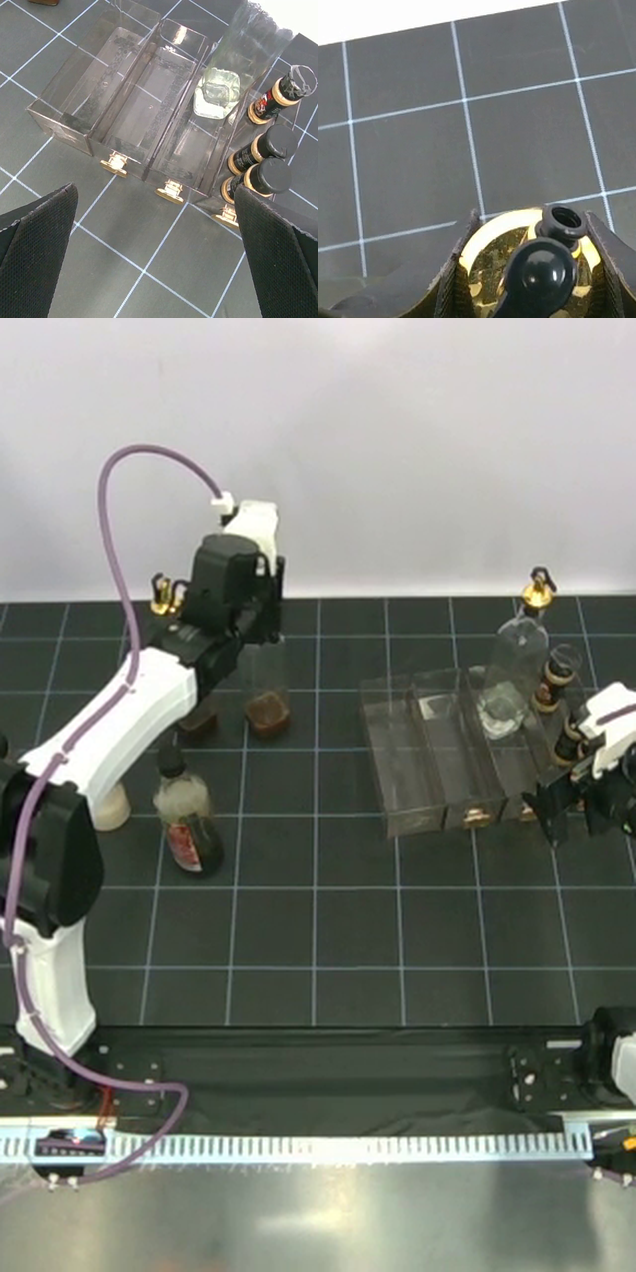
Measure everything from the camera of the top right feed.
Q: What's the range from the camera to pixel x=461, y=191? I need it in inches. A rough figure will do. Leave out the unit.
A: 15
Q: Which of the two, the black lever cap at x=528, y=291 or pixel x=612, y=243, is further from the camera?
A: pixel x=612, y=243
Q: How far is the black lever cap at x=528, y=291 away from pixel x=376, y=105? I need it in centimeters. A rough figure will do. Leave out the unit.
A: 34
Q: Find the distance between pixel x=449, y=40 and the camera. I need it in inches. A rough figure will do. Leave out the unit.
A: 16
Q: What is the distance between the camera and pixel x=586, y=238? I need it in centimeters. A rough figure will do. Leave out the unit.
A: 11
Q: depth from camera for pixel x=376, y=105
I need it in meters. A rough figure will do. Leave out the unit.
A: 0.41
